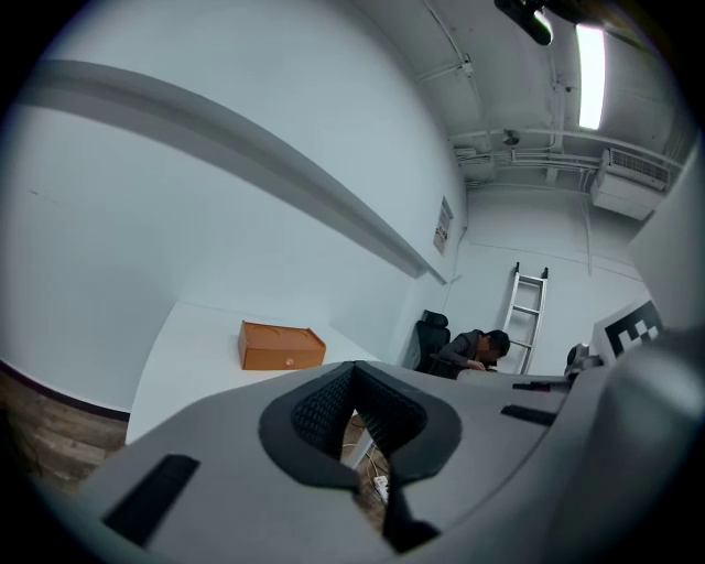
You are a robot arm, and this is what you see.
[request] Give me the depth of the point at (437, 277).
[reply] 190.3 centimetres.
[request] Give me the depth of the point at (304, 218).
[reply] 82.4 centimetres.
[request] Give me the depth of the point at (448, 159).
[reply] 157.2 centimetres.
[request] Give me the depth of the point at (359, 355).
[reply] 74.7 centimetres.
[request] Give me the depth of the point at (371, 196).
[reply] 88.6 centimetres.
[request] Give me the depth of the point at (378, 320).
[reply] 144.3 centimetres.
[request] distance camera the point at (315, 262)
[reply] 92.2 centimetres.
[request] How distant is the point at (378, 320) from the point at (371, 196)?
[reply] 100.4 centimetres.
